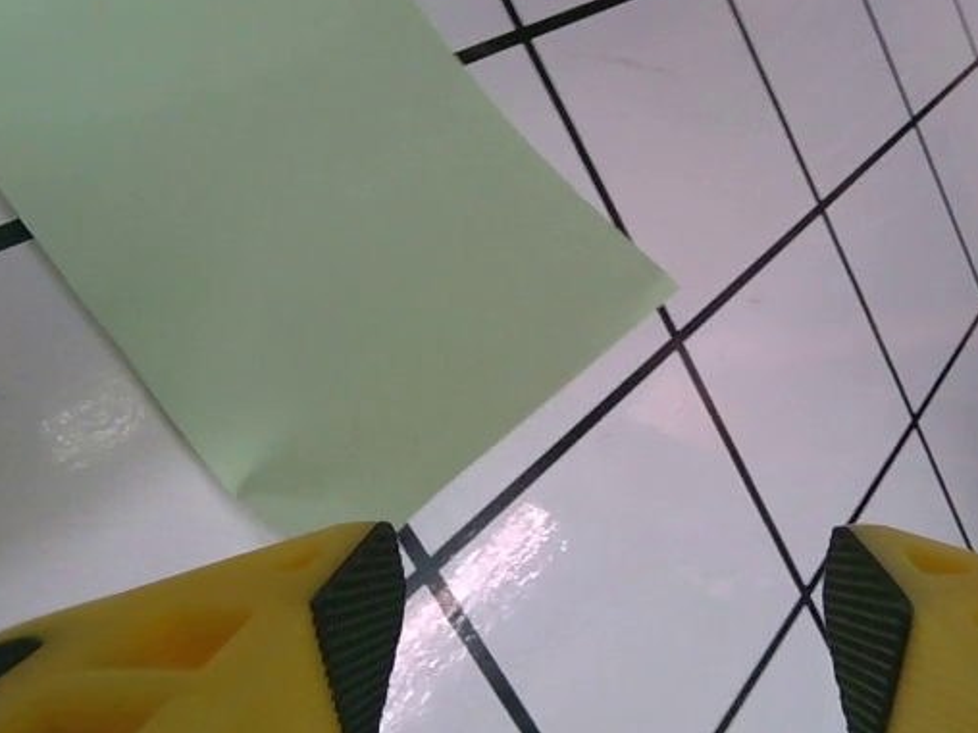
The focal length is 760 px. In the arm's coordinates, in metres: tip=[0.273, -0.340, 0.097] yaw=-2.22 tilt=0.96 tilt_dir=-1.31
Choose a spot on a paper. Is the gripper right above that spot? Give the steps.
Paper: at (280, 162)
Going straight down, the gripper lands at: (332, 521)
Gap right in the picture ≈ -0.020 m
Gap up in the picture ≈ 0.074 m
Picture right, in the arm's axes = (cos(yaw), sin(yaw)) = (cos(-2.22), sin(-2.22)) = (-0.605, -0.797)
Picture up, in the arm's axes = (-sin(yaw), cos(yaw)) = (0.797, -0.605)
Move = gap right × picture right + gap up × picture up = -0.020 × (-0.605, -0.797) + 0.074 × (0.797, -0.605) = (0.071, -0.029) m
Goal = tip + move = (0.273, -0.340) + (0.071, -0.029) = (0.344, -0.369) m
Length of the move = √(0.071² + (-0.029)²) = 0.077 m
Lined up (within 0.02 m)? 0.077 ≥ 0.02, so no
